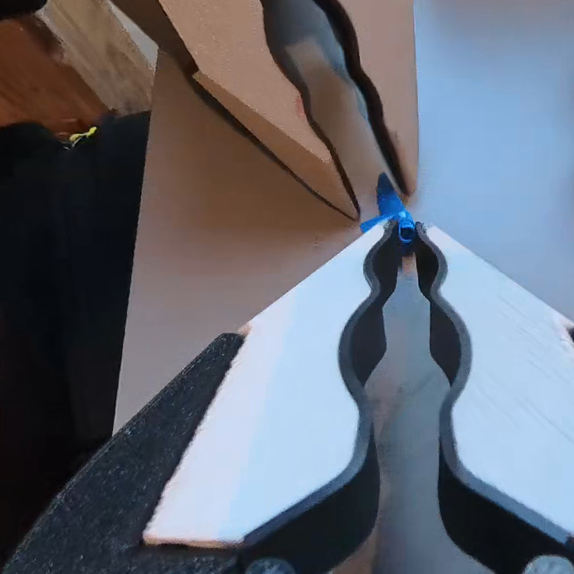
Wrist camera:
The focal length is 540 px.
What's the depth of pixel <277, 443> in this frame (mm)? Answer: Roughly 77 millimetres from the viewpoint.
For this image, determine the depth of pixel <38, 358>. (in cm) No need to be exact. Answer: Pixel <38, 358> sits about 29 centimetres away.
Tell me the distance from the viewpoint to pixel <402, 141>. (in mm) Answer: Approximately 167 millimetres.
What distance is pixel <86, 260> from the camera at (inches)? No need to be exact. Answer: I'd say 12 inches.
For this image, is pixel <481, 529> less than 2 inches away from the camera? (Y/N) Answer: N.
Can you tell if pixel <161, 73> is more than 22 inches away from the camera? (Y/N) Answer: N.
